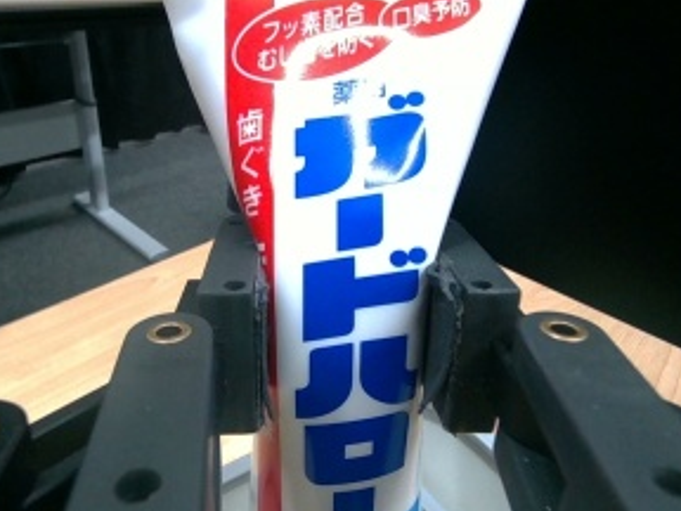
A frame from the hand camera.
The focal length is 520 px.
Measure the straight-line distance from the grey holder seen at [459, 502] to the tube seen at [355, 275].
About 8.9 in.

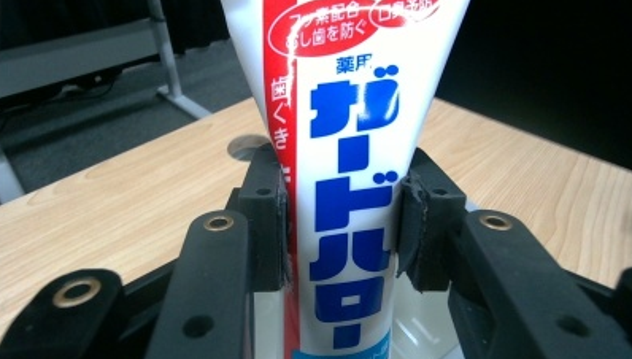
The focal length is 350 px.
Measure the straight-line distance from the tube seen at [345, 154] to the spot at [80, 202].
About 11.8 in.

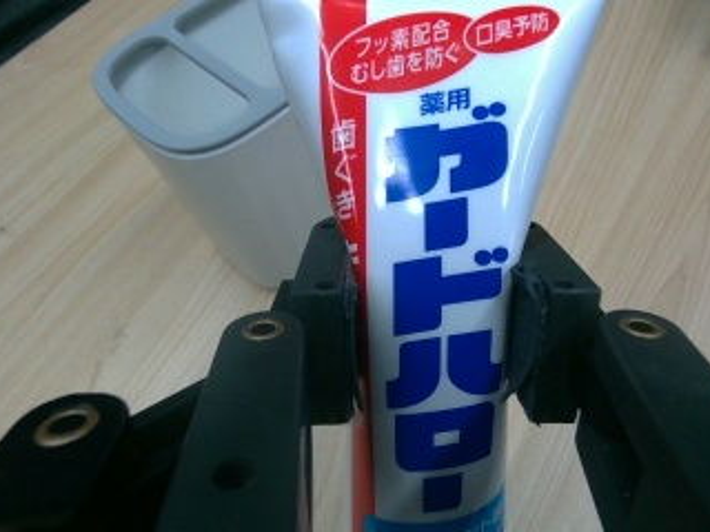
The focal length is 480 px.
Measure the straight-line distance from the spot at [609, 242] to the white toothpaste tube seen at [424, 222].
About 8.0 in.

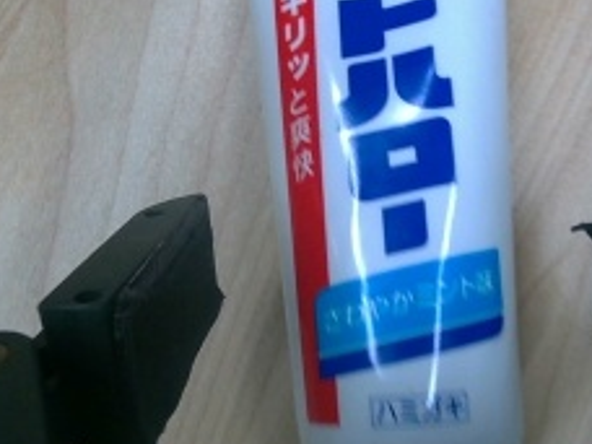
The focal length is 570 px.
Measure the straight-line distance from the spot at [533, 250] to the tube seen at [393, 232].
About 1.9 in.

